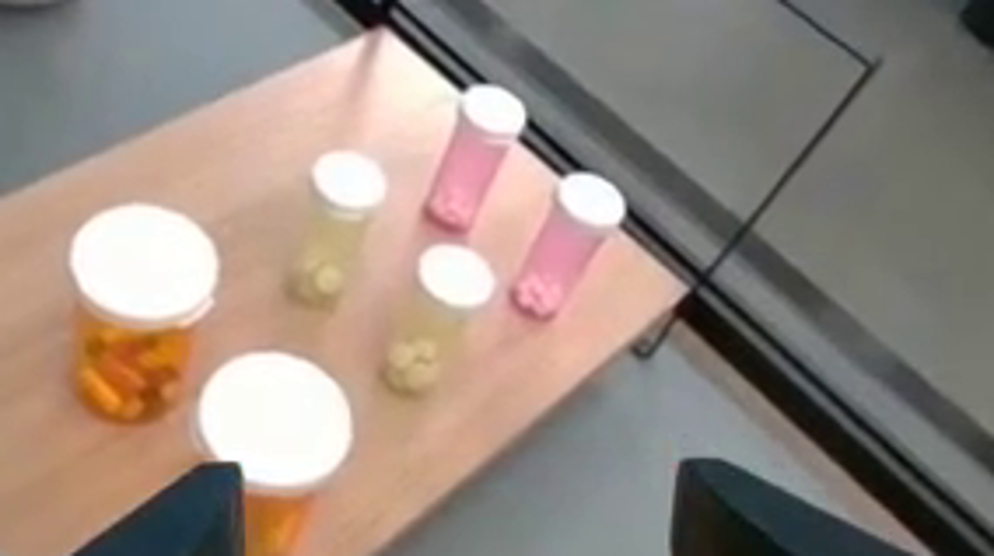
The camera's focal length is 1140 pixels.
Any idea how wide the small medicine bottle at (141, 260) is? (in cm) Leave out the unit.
3.8
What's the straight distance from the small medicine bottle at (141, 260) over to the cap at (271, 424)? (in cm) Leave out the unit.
6.7
